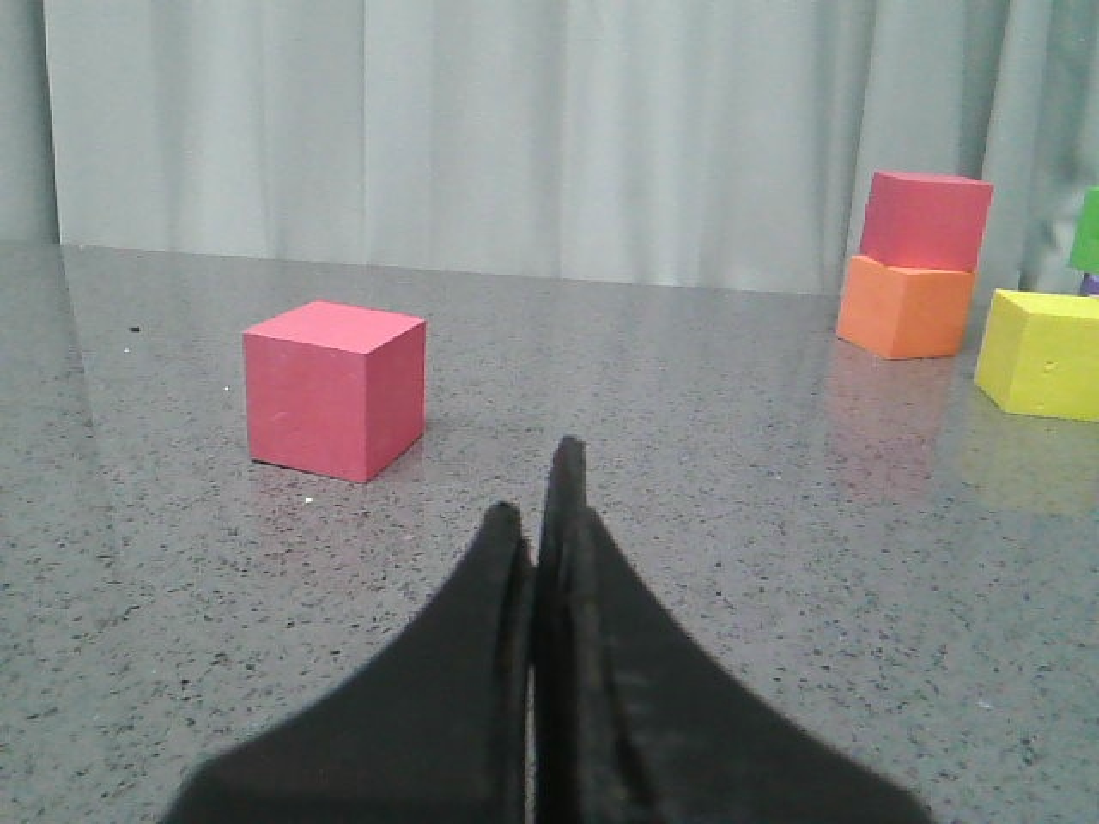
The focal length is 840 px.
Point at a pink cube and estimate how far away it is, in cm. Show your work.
Pixel: (333, 369)
Edges: (248, 392), (423, 392)
Apparent size = 423 - 248 = 175 px
Physical size ~ 7.9 cm
Depth = focal length * physical size / apparent size = 840 * 7.9 / 175 = 37.9 cm
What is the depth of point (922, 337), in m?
0.592
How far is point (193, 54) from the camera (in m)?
0.741
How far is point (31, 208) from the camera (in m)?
0.793
